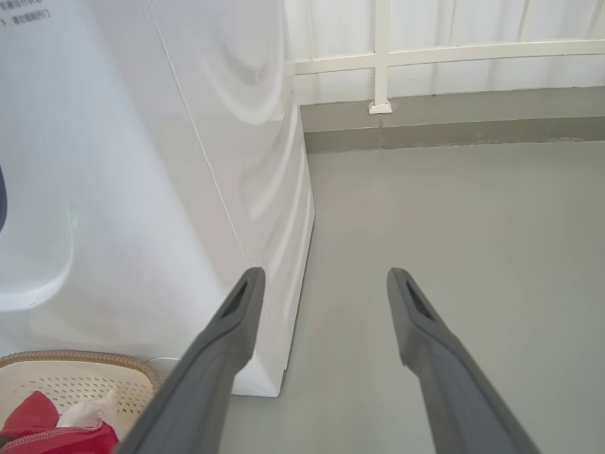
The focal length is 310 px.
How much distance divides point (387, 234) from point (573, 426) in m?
0.452

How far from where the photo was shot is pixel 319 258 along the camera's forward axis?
2.178ft

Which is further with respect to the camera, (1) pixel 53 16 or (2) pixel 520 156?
(2) pixel 520 156

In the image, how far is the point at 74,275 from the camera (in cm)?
27.9

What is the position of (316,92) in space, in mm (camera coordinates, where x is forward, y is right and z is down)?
(1163, 49, -489)

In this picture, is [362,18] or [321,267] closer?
[321,267]

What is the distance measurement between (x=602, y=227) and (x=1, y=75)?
0.931 m

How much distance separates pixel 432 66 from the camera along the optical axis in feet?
3.577

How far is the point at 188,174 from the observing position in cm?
22.3

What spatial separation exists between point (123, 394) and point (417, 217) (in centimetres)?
66.2

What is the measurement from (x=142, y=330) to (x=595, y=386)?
23.47 inches

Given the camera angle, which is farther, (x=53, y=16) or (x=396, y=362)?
(x=396, y=362)

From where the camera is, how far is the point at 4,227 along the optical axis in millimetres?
282

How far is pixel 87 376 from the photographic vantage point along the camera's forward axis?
1.309 ft

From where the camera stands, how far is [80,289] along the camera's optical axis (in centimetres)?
29.3

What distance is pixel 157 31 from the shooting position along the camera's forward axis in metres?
0.193

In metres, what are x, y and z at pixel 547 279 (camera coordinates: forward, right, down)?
(0.537, 0.451, 0.096)

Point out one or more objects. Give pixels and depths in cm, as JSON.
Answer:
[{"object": "white railing", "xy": [479, 50], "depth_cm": 93.1}]
